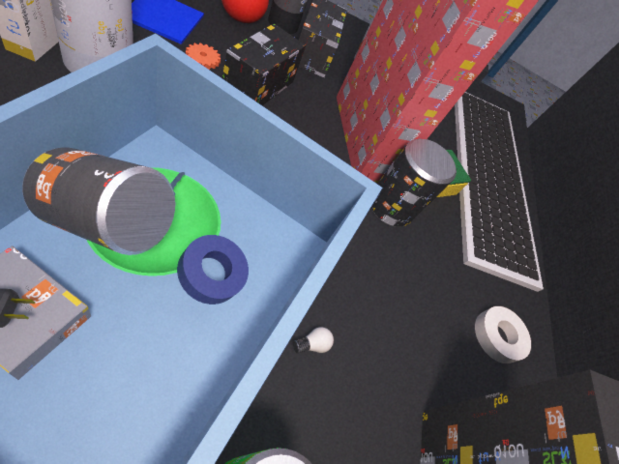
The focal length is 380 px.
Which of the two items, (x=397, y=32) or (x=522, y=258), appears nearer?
(x=397, y=32)

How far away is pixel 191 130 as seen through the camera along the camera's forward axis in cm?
47.7

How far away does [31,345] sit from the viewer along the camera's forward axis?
0.31m

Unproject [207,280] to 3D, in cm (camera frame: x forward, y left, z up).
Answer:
(37.1, 9.9, -4.7)

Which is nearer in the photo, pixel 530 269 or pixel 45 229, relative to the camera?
pixel 45 229

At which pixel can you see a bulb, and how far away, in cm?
[314,341], 40.1 cm

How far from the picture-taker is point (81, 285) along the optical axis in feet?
1.22

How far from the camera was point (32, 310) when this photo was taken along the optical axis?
1.059 feet

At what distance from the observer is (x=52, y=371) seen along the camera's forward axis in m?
0.33

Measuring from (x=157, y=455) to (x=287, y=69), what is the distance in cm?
52.4

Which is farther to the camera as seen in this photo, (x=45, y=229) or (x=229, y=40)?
(x=229, y=40)

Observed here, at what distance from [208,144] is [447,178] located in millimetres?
300

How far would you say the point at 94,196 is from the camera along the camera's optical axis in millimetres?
285

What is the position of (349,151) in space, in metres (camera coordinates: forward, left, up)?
(0.601, -0.063, 0.126)

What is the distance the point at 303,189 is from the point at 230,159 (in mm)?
103

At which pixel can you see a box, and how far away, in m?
(44, 315), 0.324 m

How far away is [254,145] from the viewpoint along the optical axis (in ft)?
1.45

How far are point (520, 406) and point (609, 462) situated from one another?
0.08 meters

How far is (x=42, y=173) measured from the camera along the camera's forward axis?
1.039 ft
